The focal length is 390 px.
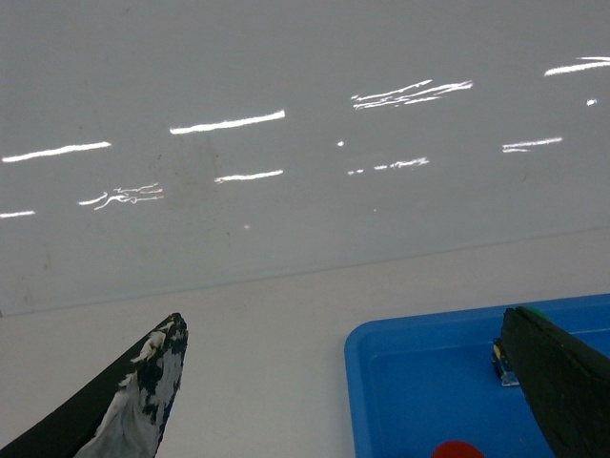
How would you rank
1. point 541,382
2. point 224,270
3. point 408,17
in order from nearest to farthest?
point 541,382 < point 408,17 < point 224,270

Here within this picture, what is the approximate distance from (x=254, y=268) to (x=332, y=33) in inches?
12.76

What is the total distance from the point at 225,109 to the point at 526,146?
1.320 feet

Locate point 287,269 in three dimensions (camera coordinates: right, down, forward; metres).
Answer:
(-0.032, 0.050, 0.548)

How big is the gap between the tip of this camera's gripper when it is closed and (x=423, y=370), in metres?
0.32

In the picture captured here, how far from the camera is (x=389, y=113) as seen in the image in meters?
0.50

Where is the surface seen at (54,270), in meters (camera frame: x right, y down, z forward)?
(-0.365, 0.053, 0.547)

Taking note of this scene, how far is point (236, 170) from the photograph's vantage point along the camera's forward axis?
51.7 centimetres

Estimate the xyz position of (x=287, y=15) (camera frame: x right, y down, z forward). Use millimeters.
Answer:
(-27, -265, 464)

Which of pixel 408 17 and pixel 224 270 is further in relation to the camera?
pixel 224 270

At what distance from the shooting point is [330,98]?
492 mm

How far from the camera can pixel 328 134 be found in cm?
50.5

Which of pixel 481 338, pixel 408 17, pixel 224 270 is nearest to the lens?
pixel 481 338

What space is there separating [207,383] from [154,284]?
201 millimetres

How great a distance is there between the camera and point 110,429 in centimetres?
6.7

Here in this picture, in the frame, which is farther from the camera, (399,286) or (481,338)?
(399,286)

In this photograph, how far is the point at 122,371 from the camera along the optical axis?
7.5 centimetres

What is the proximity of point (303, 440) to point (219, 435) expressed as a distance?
0.08 metres

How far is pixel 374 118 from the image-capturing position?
0.50m

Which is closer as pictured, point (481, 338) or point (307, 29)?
point (481, 338)

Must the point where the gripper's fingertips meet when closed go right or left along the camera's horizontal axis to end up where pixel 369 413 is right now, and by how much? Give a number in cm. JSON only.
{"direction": "right", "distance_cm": 4.3}

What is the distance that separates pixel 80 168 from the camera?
0.52 meters

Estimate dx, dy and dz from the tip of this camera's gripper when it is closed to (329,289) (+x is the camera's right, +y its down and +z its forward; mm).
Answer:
(16, 50, 403)

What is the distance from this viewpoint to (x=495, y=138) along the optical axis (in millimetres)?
506

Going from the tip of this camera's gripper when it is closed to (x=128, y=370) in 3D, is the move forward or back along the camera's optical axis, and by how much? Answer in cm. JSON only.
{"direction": "back", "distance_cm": 2.6}

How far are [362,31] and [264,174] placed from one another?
0.21 meters

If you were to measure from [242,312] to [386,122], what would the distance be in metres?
0.31
